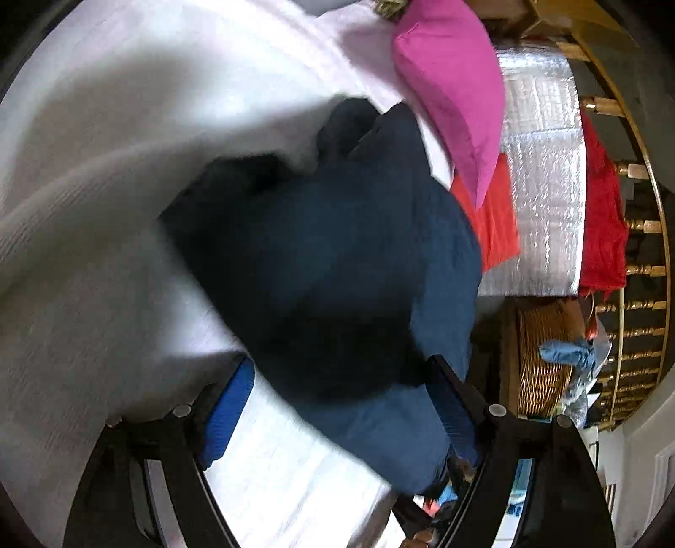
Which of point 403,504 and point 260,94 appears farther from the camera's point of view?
point 403,504

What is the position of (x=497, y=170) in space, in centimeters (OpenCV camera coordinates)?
(51.5, -38.0, 65.2)

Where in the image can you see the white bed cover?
(85, 253)

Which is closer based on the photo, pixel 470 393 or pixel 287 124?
pixel 470 393

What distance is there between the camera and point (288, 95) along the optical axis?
136mm

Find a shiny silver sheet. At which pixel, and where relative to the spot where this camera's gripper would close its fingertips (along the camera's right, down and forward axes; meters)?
(544, 181), offset (0.720, -0.406, 0.491)

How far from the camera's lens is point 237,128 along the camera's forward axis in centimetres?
10.3

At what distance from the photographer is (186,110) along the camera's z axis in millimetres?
81

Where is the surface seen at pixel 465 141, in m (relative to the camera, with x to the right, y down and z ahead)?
(0.195, -0.226, 0.312)

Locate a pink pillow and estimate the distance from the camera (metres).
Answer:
(455, 92), 0.225 metres

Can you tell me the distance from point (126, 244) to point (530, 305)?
3.846ft

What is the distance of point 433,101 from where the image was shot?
0.867 ft

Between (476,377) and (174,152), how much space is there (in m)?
1.31

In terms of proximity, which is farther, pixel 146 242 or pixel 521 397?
pixel 521 397

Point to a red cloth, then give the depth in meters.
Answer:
(493, 219), 0.718 meters

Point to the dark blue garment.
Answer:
(337, 269)

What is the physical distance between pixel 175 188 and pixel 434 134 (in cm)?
41.9

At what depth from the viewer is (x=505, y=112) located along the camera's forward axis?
54.9 centimetres

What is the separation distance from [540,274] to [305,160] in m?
1.08

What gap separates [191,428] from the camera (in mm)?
62

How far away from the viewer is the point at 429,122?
1.115 ft

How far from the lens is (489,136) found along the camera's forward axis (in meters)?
0.30

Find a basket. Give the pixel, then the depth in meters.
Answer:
(539, 370), 0.653 meters
